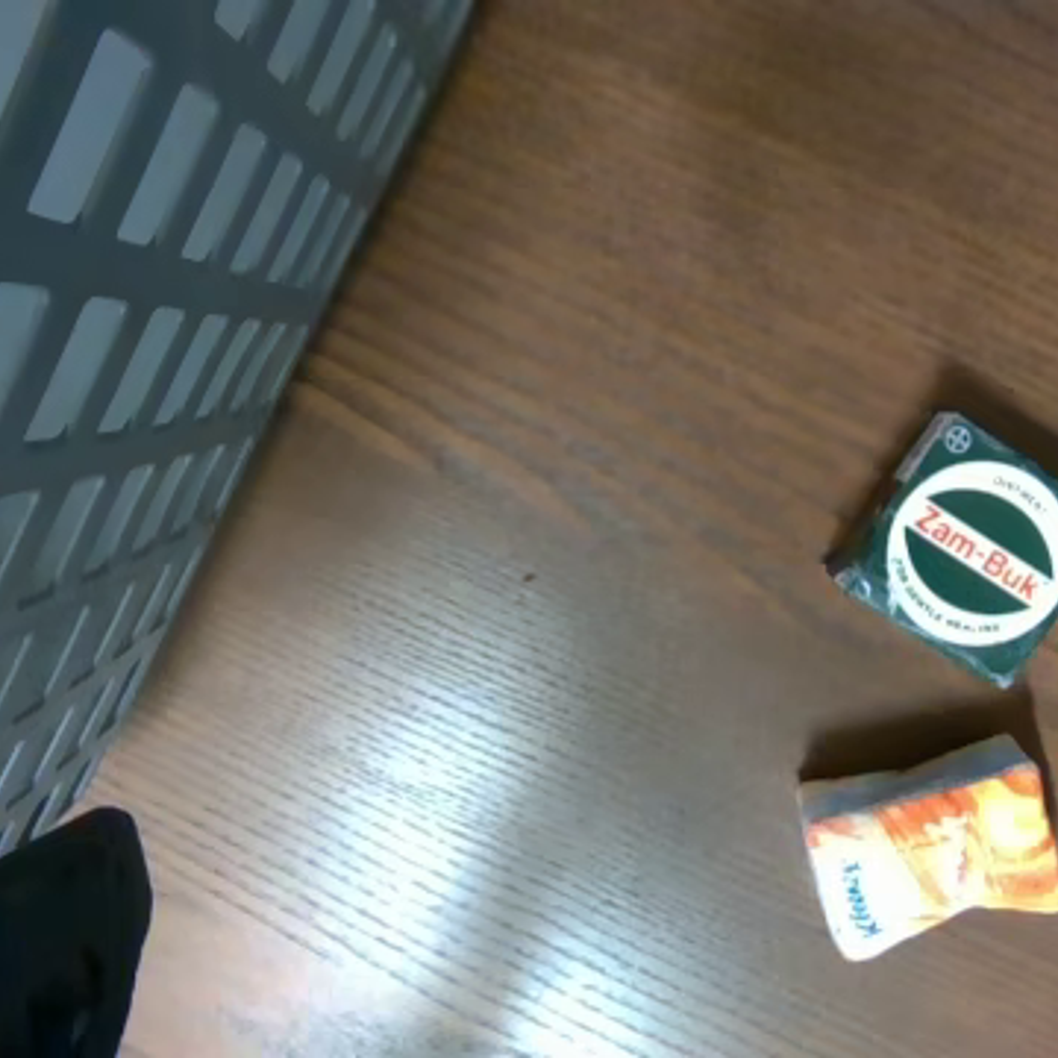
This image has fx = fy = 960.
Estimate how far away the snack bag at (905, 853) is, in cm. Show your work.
Physical size ≈ 7.3 cm
Edge pixels: (814, 875), (1048, 819)
Size in the image = √((1048 − 814)² + (875 − 819)²) = 241 px
Distance from the camera = focal length × physical size ÷ size in the image = 960 × 7.3 ÷ 241 = 29.1 cm
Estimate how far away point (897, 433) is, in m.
0.310
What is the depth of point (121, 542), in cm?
23.4
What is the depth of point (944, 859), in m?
0.288
